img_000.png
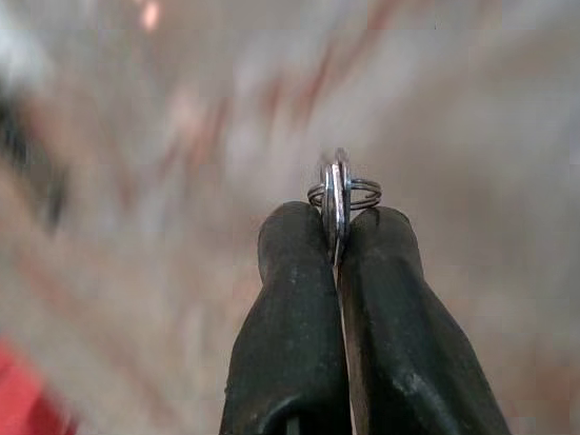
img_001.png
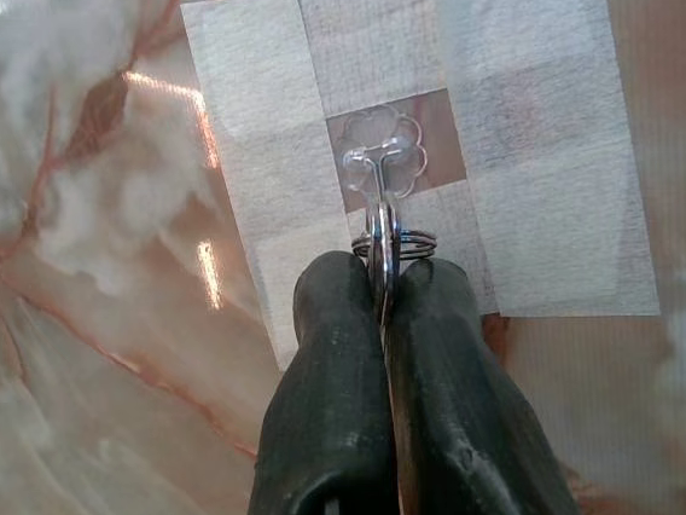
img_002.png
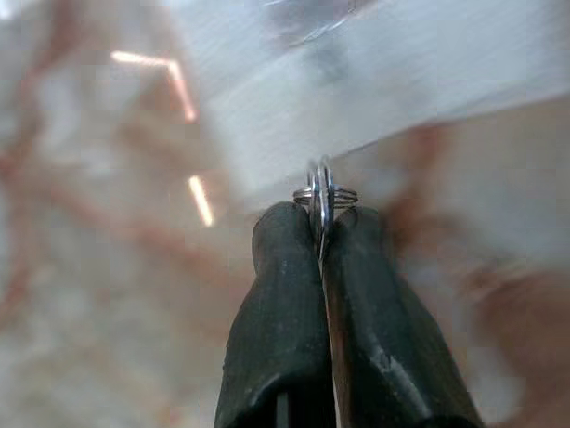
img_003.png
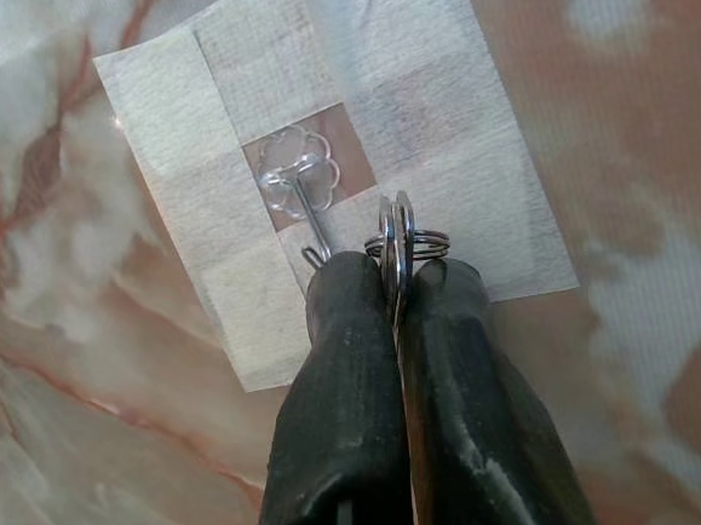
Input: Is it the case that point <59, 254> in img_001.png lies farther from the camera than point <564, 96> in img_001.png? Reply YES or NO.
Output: YES
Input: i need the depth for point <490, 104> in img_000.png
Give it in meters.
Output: 0.167
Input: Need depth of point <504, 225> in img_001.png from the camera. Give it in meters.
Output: 0.112
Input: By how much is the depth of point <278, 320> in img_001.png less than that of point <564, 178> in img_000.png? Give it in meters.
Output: 0.030
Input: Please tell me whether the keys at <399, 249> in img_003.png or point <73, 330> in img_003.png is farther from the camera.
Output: point <73, 330> in img_003.png
